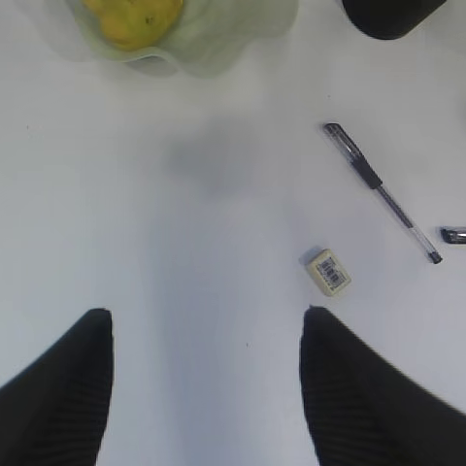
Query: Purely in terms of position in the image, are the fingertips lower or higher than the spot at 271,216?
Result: Lower.
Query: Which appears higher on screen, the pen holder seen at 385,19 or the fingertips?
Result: The pen holder seen at 385,19.
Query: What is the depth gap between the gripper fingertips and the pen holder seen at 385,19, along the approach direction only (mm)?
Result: 343 millimeters.
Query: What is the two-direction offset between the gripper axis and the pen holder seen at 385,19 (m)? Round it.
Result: Right 0.15 meters; up 0.08 meters.
